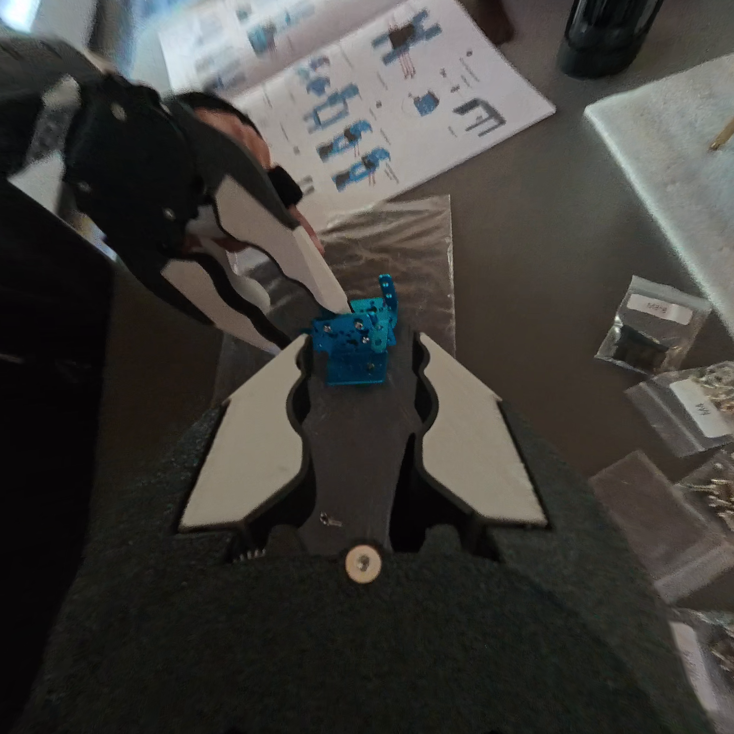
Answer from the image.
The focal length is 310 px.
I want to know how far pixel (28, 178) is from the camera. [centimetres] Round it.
about 155cm
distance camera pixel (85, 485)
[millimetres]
about 228mm
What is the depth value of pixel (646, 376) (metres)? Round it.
about 0.17m
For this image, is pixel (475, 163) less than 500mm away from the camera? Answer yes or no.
yes
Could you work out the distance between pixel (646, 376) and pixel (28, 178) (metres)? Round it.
about 2.51m
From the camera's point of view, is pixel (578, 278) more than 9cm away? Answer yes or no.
yes
